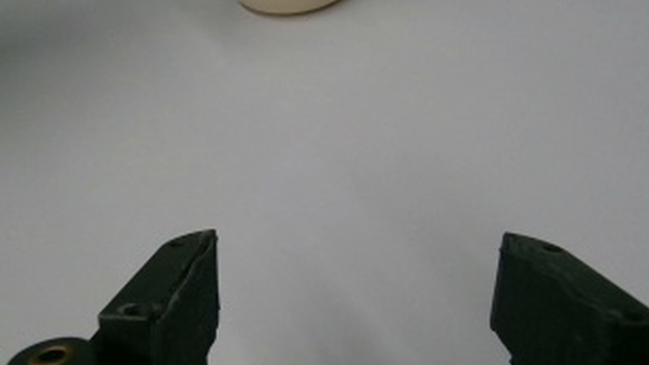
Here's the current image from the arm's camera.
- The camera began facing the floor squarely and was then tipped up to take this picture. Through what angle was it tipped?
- Around 42 degrees.
